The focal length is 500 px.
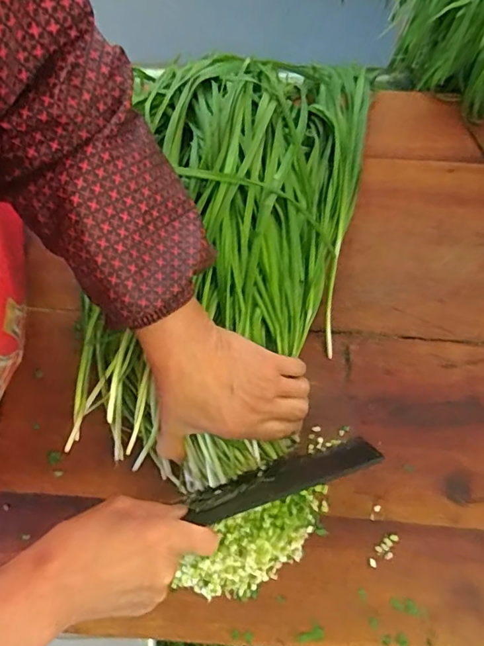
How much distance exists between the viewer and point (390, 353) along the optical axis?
48.1 cm

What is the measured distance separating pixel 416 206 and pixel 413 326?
0.388 feet

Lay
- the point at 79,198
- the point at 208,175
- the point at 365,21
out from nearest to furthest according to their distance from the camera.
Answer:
the point at 79,198, the point at 208,175, the point at 365,21

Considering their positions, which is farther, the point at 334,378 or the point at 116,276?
the point at 334,378

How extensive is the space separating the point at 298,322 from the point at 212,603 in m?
0.25

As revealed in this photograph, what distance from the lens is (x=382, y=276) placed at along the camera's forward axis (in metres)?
0.49

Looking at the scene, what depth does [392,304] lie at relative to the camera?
0.49m

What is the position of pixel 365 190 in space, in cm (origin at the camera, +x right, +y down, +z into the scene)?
(12.3, -13.1, 49.8)

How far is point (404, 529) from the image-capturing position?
0.44 m

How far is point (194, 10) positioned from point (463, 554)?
1.19 metres

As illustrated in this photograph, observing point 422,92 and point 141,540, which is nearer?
point 141,540

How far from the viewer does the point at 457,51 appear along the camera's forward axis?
47.2 cm

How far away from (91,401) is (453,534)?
1.113ft

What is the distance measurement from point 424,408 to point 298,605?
0.20m

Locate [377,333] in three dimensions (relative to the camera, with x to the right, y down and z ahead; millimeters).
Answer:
(130, 11, 485)

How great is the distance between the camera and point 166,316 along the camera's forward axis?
1.182ft

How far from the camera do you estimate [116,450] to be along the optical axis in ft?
1.50

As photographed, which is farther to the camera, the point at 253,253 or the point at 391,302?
the point at 391,302

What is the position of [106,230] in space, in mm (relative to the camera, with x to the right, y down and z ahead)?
(-84, -57, 311)

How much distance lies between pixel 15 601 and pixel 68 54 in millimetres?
318

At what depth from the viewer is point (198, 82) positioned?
1.519ft

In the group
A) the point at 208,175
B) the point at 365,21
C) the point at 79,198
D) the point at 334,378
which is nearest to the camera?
the point at 79,198

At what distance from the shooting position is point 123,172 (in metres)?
0.32
